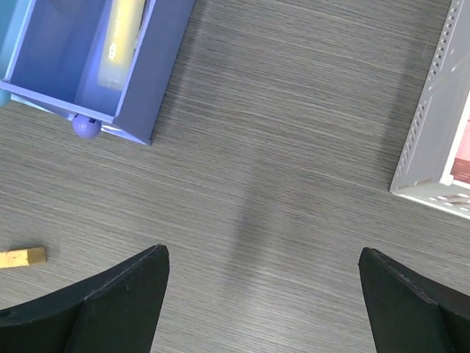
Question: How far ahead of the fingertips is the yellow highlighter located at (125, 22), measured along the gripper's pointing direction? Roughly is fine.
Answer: Roughly 0.21 m

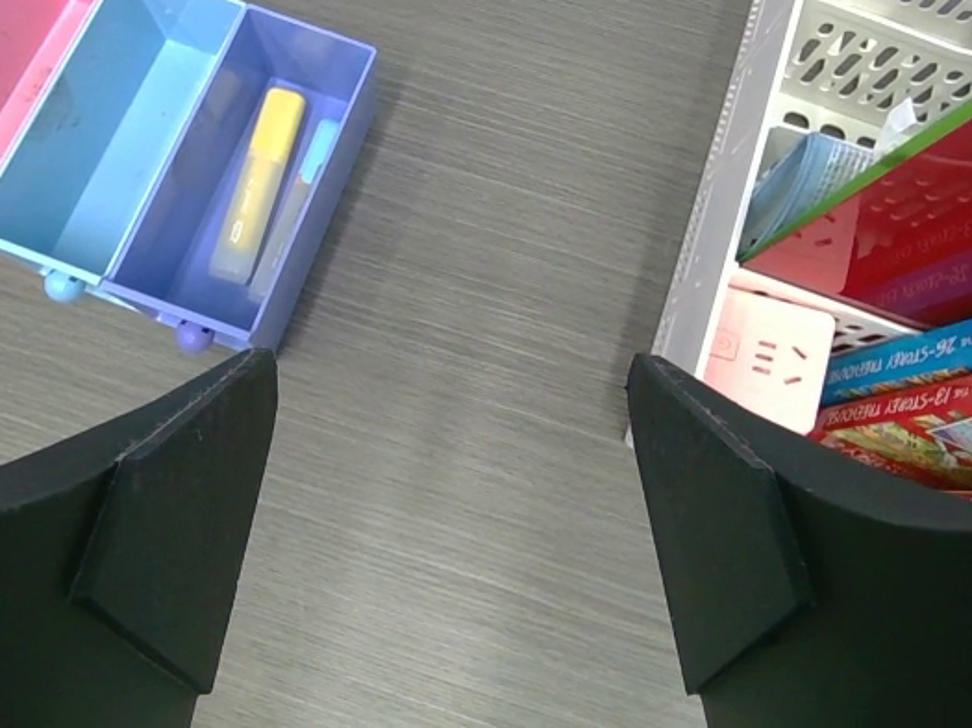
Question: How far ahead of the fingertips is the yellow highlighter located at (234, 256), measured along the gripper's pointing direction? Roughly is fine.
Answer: Roughly 0.19 m

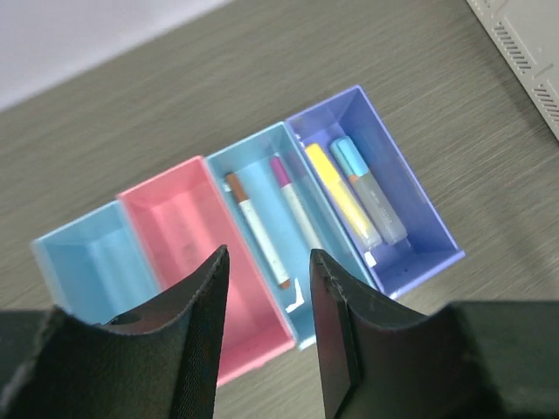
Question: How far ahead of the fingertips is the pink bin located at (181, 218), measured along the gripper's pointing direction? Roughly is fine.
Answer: Roughly 0.13 m

